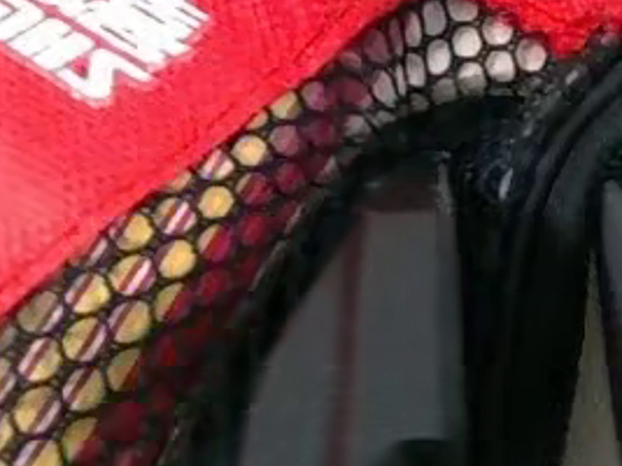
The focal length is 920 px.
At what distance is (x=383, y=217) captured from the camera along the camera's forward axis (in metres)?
0.077

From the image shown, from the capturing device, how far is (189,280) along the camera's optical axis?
0.284 feet

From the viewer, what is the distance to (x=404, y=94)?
9.1 centimetres

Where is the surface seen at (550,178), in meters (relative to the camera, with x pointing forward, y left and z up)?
(0.083, -0.022, 0.005)

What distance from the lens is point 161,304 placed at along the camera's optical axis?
0.282 ft

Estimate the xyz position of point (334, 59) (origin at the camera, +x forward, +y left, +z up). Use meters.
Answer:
(0.090, -0.002, 0.017)

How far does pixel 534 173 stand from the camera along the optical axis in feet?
0.272

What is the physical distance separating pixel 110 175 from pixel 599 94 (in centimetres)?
4.5

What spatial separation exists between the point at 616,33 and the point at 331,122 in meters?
0.029

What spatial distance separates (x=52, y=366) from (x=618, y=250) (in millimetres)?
49

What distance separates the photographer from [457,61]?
92 mm

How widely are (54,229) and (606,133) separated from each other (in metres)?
0.051

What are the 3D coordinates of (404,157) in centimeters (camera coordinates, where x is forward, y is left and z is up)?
(9.1, -0.9, 0.7)

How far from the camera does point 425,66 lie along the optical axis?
0.301ft

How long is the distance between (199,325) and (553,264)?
0.107 feet

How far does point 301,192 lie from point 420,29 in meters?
0.021

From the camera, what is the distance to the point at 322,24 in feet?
0.294

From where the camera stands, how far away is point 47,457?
84mm
